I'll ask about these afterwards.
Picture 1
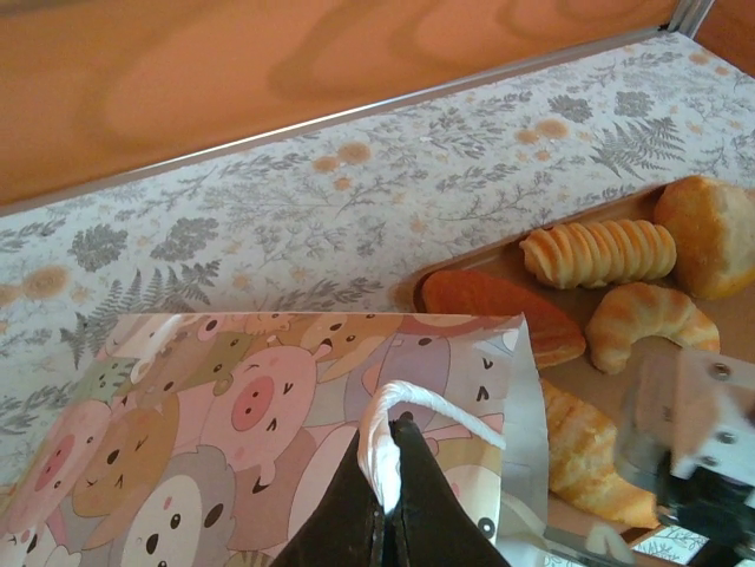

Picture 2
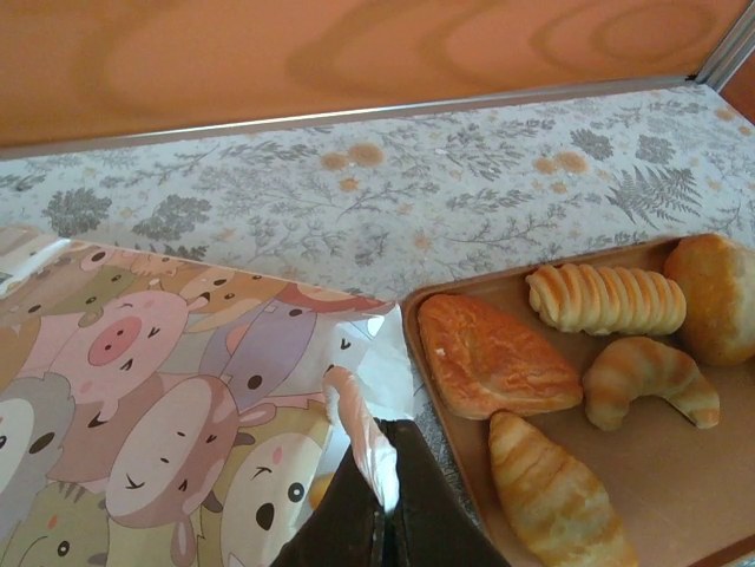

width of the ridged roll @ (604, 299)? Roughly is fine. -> Roughly 6 cm
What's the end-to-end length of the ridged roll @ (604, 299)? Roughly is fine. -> Roughly 14 cm
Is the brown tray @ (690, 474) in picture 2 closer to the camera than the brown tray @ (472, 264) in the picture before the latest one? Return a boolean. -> True
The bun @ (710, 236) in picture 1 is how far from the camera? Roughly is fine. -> Roughly 42 cm
